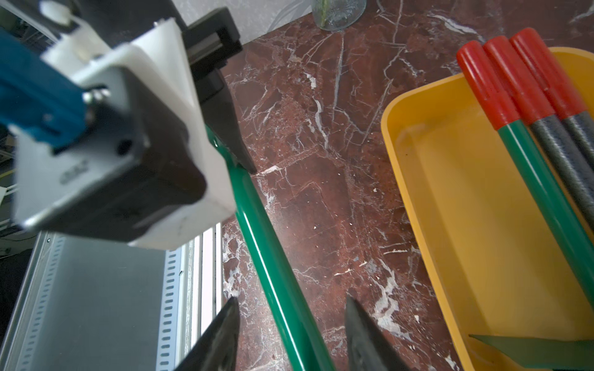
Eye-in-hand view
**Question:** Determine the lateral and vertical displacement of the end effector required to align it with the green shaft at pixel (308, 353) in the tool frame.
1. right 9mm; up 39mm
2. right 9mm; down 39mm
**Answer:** 2

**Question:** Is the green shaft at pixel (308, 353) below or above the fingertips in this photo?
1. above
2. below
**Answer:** 2

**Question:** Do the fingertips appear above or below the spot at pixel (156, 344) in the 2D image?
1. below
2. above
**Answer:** 2

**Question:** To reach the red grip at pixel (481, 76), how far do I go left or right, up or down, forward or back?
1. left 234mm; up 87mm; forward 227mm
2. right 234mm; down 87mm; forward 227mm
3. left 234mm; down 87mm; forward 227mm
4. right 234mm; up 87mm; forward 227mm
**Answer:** 4

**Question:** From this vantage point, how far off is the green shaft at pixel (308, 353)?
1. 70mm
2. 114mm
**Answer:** 2

